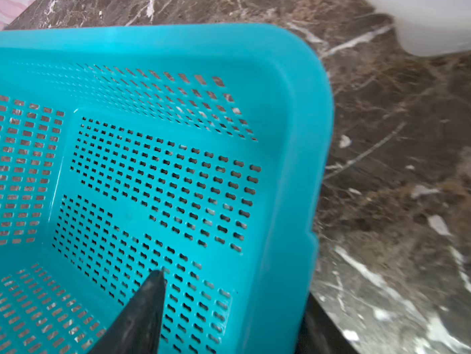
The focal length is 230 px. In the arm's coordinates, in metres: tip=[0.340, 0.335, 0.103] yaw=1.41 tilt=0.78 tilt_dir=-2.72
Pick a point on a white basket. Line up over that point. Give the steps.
White basket: pixel (454, 9)
Where the gripper would land: (274, 241)
Gap right in the picture ≈ 0.078 m
Gap up in the picture ≈ 0.079 m
Picture right, in the arm's axes = (cos(yaw), sin(yaw)) = (cos(1.41), sin(1.41)) = (0.160, 0.987)
Picture up, in the arm's axes = (-sin(yaw), cos(yaw)) = (-0.987, 0.160)
Move = gap right * picture right + gap up * picture up = 0.078 * (0.160, 0.987) + 0.079 * (-0.987, 0.160) = (-0.065, 0.090) m
New position = tip + move = (0.340, 0.335) + (-0.065, 0.090) = (0.275, 0.425) m
Distance to move = sqrt((-0.065)^2 + 0.090^2) = 0.111 m
Lined up before moving (within 0.02 m)? 0.111 >= 0.02, so no
